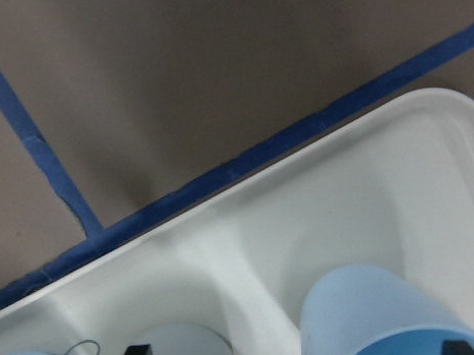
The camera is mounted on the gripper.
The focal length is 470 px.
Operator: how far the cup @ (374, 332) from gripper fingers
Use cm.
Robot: 3.2
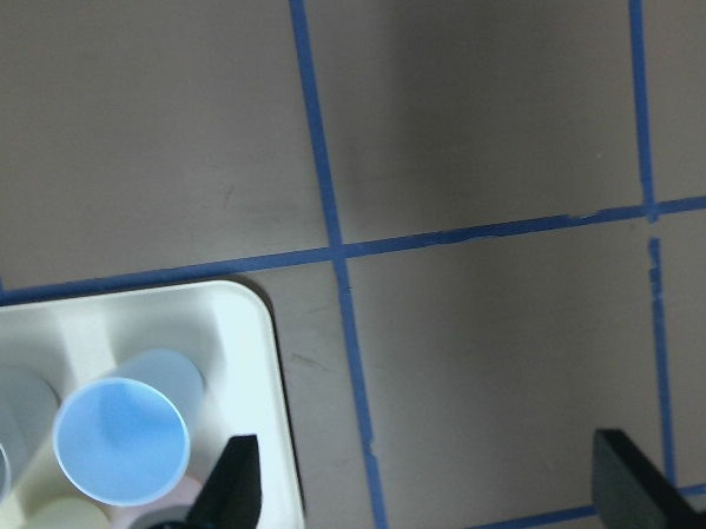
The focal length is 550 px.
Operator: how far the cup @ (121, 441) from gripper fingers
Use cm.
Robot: 28.3
